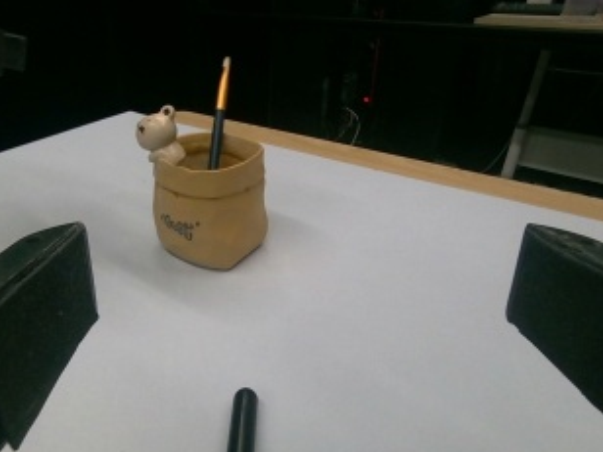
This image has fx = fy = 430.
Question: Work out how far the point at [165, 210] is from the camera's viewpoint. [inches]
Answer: About 11.2 inches

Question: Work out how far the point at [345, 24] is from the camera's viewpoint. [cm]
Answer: About 110.0 centimetres

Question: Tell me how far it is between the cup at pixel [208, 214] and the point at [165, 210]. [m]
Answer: About 0.037 metres

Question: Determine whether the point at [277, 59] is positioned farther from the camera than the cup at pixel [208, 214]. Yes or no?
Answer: Yes

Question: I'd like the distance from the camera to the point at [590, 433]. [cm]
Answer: About 20.1 centimetres

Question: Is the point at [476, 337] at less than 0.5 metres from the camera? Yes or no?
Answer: Yes

